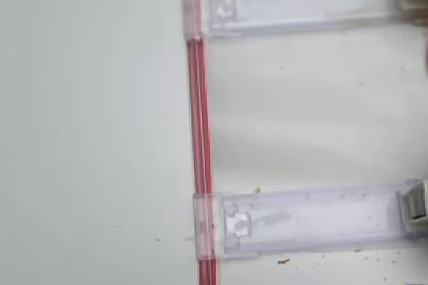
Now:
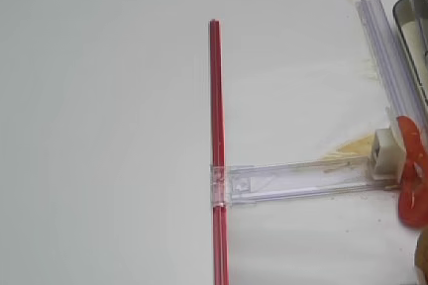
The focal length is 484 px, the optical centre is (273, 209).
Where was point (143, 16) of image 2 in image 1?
out of view
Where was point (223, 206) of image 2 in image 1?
[200, 40]
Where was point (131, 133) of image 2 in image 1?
out of view
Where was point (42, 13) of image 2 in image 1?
out of view
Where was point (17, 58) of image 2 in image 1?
out of view
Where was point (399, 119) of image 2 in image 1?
out of view
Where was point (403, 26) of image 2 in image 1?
out of view
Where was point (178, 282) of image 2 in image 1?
[148, 144]
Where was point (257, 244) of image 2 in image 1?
[245, 98]
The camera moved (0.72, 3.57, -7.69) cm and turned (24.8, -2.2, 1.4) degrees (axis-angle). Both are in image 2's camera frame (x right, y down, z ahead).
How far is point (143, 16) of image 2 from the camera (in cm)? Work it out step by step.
Match in image 1: out of view, so can't triangulate
Estimated depth: about 54.8 cm
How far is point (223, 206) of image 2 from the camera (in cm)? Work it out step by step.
Match in image 1: (200, 40)
Lens distortion: small
With the camera's turn undone = (200, 40) rotated by (-24.8, 2.2, -1.4) degrees = (221, 258)
Disparity in y = 258 - 206 = 52 px
Pixels from centre = 258 - 209 = 49 px
Depth = (focal length * move down - pixels from centre * move ahead) / disparity = (484 * 3.57 - 49 * (-7.69)) / 52 = (1727.88 - (-376.81)) / 52 = 2104.69 / 52 = 40.5 cm
